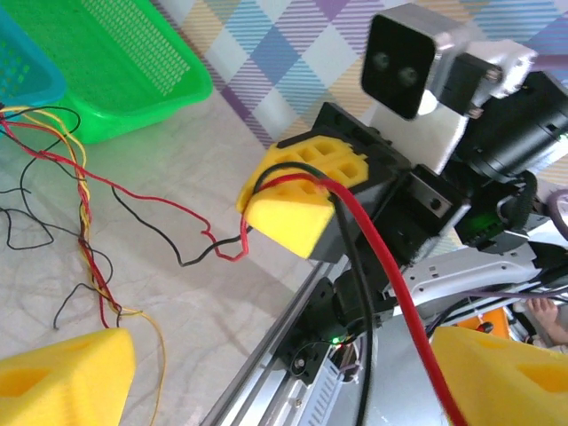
the teal basket @ (32, 82) camera distance	14.0 inches
gripper-frame up/down to the teal basket @ (32, 82)	up 1.5 inches
lateral move to align with the teal basket @ (32, 82)	left 10.0 inches
